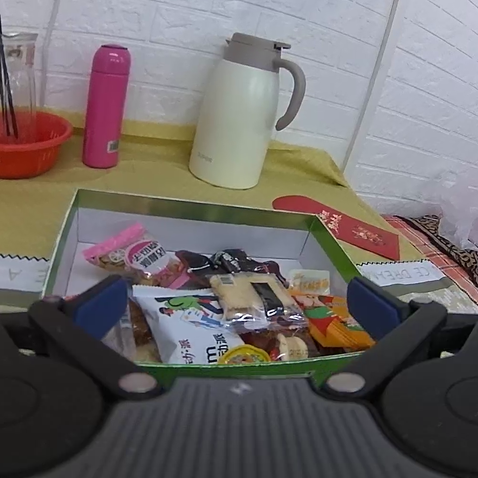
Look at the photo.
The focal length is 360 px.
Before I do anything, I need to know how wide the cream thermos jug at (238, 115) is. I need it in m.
Probably around 0.149 m.
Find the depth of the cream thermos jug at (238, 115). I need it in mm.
Approximately 559 mm.
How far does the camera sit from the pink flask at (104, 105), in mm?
Somewhere near 508 mm.
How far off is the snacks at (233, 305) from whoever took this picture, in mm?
272 mm from the camera.
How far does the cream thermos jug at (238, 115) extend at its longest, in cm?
Roughly 25.7 cm at its longest.
